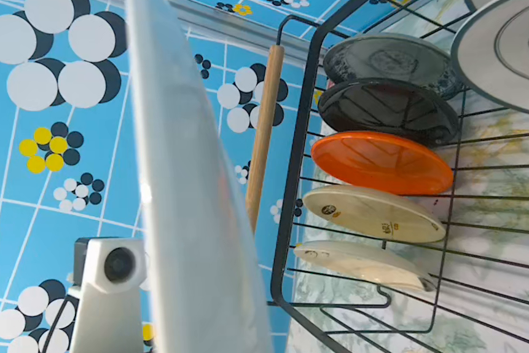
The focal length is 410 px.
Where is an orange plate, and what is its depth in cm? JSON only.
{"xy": [378, 160], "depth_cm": 44.4}
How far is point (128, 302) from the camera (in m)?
0.269
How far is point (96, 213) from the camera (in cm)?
73.3
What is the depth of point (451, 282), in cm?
42.5
